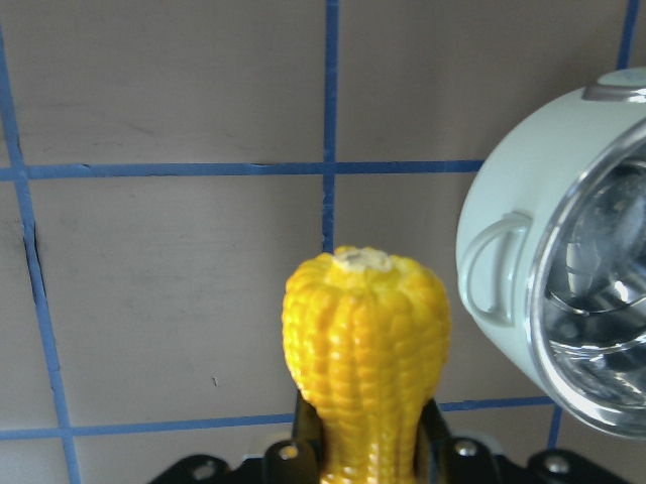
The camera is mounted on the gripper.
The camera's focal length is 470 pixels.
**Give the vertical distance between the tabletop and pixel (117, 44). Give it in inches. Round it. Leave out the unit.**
0

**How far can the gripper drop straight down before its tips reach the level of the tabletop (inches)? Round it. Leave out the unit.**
10

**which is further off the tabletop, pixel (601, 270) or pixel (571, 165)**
pixel (571, 165)

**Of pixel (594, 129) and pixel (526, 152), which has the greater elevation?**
pixel (594, 129)

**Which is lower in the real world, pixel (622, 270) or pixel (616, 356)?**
pixel (622, 270)

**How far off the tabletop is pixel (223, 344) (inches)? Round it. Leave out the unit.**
0

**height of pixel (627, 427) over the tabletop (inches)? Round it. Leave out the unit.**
5

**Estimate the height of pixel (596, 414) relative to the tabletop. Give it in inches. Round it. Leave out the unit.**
5

